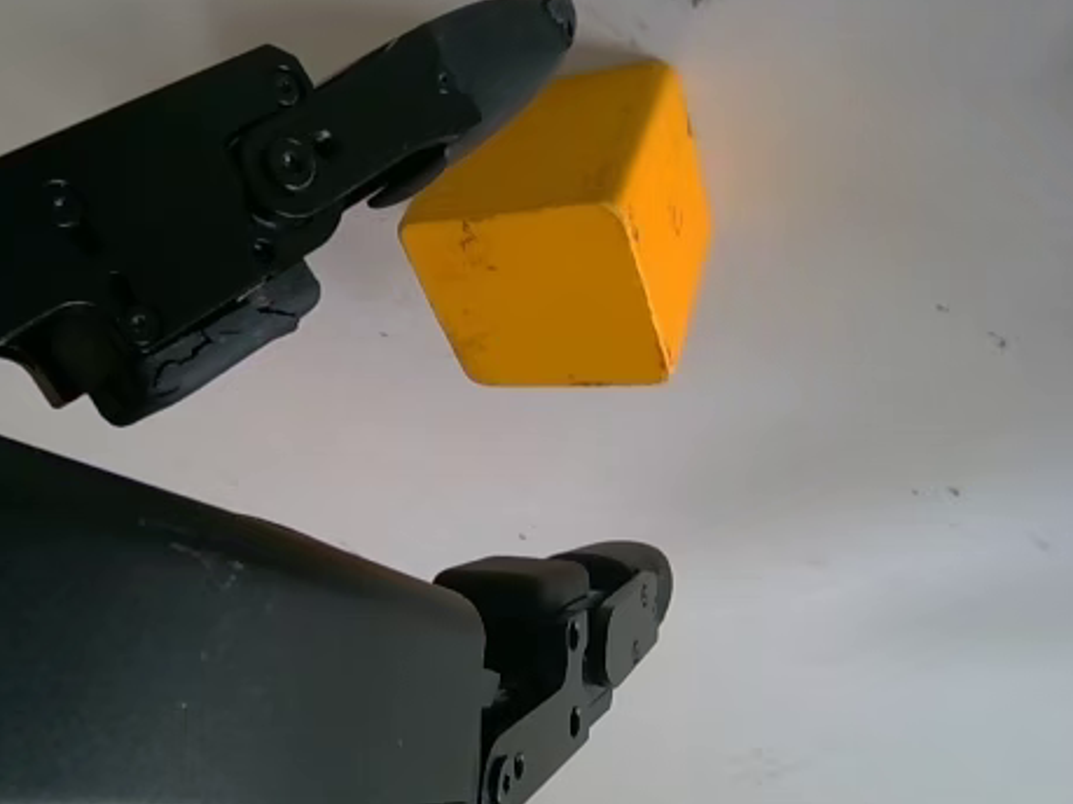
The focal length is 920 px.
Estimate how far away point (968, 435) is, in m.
0.23
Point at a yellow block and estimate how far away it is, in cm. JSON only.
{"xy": [557, 246], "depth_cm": 17.8}
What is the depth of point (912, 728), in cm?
34.7
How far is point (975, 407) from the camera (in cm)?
22.8
